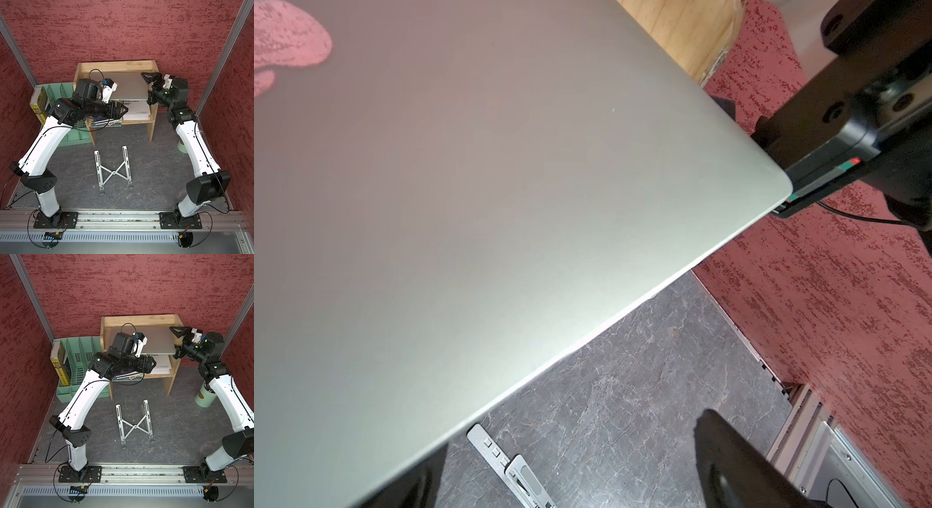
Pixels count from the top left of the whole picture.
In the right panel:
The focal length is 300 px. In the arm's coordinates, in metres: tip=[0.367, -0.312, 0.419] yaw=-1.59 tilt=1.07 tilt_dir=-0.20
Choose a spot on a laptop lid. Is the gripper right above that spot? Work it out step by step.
Laptop lid: pixel (422, 198)
Spot straight below the gripper: (482, 451)
Offset right in the picture: about -0.054 m
Offset up in the picture: about 0.051 m
Picture right, in the arm's axes = (cos(yaw), sin(yaw)) = (cos(-1.59), sin(-1.59)) = (-0.019, -1.000)
Picture up, in the arm's axes = (-sin(yaw), cos(yaw)) = (1.000, -0.019)
Move = offset right * picture right + offset up * picture up = -0.054 * (-0.019, -1.000) + 0.051 * (1.000, -0.019) = (0.052, 0.053) m
New position = tip + move = (0.367, -0.312) + (0.052, 0.053) = (0.419, -0.259) m
Distance to move = sqrt(0.052^2 + 0.053^2) = 0.074 m
Lined up (within 0.02 m)? 0.074 >= 0.02, so no
